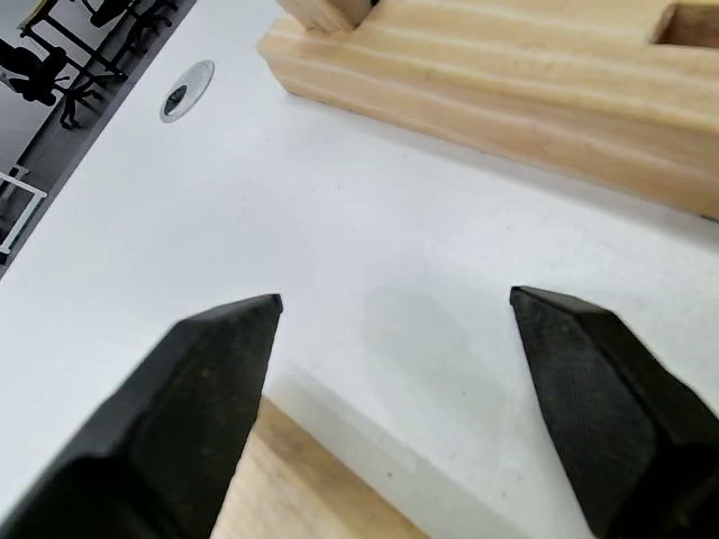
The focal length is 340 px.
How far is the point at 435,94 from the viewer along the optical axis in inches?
4.53

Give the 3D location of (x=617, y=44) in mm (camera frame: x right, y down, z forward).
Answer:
(61, -61, 84)

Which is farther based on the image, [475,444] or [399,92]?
[399,92]

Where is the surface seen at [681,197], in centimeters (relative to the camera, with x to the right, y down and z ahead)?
(7.9, -2.3, 8.6)

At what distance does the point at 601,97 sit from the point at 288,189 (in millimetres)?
130

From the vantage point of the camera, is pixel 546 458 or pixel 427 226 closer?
pixel 546 458

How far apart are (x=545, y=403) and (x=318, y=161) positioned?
141mm

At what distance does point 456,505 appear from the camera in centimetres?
8.6

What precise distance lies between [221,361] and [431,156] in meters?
0.108

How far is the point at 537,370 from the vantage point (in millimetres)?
78

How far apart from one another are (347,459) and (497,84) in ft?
0.386

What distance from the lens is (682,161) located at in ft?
0.255

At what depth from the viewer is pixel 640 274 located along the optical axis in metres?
0.089

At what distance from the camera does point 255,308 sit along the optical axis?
3.30 inches

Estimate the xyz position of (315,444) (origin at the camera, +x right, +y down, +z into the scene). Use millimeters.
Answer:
(-18, 50, 107)

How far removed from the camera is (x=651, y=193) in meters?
0.092

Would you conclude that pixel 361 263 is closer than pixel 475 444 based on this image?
No

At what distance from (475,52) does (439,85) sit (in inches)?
0.53

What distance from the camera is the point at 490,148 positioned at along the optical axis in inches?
4.71

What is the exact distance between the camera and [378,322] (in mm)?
117

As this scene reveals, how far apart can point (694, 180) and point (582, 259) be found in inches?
1.17
